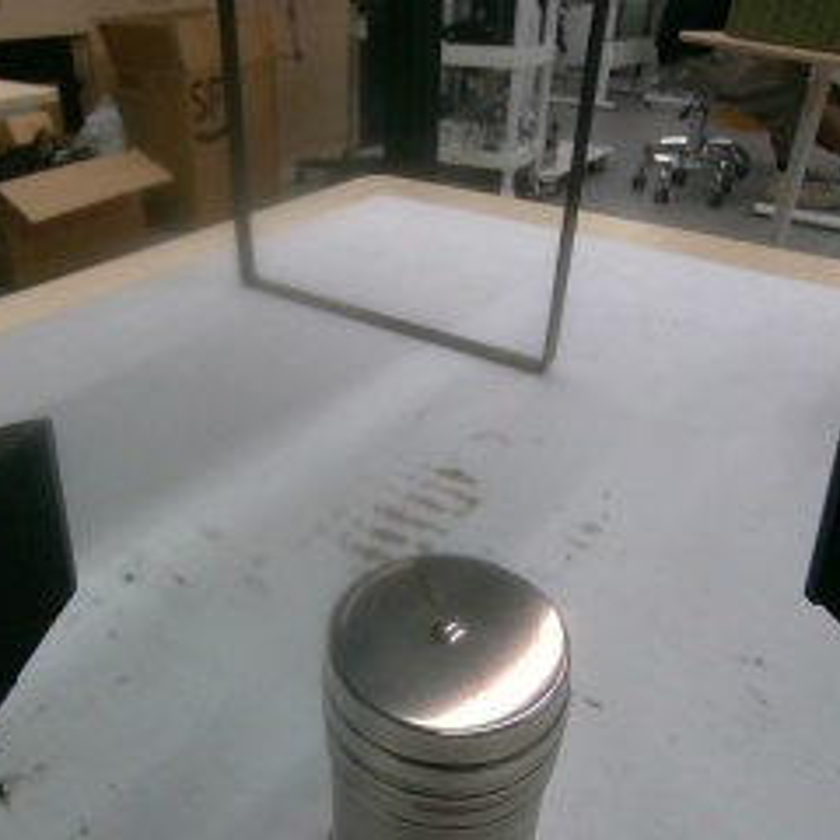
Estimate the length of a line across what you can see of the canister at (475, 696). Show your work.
Physical size ≈ 3.8 cm
Endpoints: (323, 696), (568, 696)
Apparent size = 568 − 323 = 245 px
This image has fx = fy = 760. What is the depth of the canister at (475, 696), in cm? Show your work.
Depth = focal length × physical size / apparent size = 760 × 3.8 / 245 = 11.8 cm
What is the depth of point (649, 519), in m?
0.275
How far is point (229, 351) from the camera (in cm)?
38.8
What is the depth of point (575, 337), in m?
0.402
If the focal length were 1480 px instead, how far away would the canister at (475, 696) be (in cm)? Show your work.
Depth = focal length × physical size / apparent size = 1480 × 3.8 / 245 = 23.0 cm
